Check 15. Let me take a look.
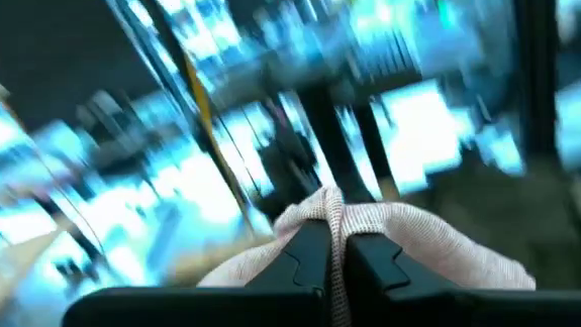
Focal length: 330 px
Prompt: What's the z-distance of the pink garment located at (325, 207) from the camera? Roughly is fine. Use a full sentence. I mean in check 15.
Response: Looking through the camera, the pink garment located at (325, 207) is about 10 centimeters away.

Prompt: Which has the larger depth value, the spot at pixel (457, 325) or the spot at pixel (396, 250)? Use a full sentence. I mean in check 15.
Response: Depth comparison of the spot at pixel (457, 325) and the spot at pixel (396, 250): the farther is the spot at pixel (396, 250).

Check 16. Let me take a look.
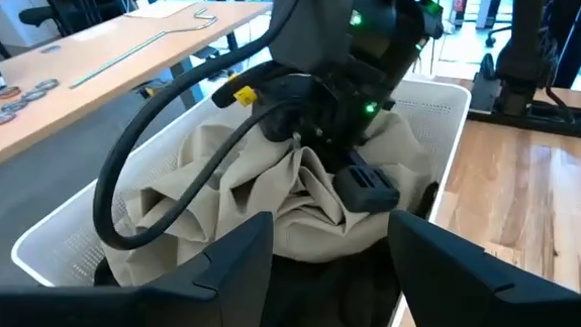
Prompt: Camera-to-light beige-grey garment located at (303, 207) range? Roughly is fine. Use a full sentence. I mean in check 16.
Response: The scene depth at the light beige-grey garment located at (303, 207) is 24 centimeters.

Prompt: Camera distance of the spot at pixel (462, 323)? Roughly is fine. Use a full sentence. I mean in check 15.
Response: From the lens, the spot at pixel (462, 323) is about 3 centimeters away.

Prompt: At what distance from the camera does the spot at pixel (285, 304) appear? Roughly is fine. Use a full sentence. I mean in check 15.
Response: Along the camera's viewing axis, the spot at pixel (285, 304) is 3 centimeters out.

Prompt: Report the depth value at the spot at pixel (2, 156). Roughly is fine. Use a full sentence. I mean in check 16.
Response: The scene depth at the spot at pixel (2, 156) is 71 centimeters.

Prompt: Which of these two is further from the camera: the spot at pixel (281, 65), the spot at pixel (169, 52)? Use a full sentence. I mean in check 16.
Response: Between the spot at pixel (281, 65) and the spot at pixel (169, 52), the greater distance from the camera belongs to the spot at pixel (169, 52).

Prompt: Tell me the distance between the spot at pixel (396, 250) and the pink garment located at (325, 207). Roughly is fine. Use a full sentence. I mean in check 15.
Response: The spot at pixel (396, 250) and the pink garment located at (325, 207) sit about 3 centimeters from each other.

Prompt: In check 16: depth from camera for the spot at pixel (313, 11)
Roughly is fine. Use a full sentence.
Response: The estimated depth of the spot at pixel (313, 11) from the camera is 20 centimeters.

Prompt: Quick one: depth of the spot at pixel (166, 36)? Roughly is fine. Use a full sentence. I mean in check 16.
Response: The spot at pixel (166, 36) lies at roughly 124 centimeters from the camera.

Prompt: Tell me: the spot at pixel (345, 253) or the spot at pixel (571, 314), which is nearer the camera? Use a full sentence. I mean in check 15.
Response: Looking at the spot at pixel (345, 253) and the spot at pixel (571, 314), what sits nearer the lens is the spot at pixel (571, 314).

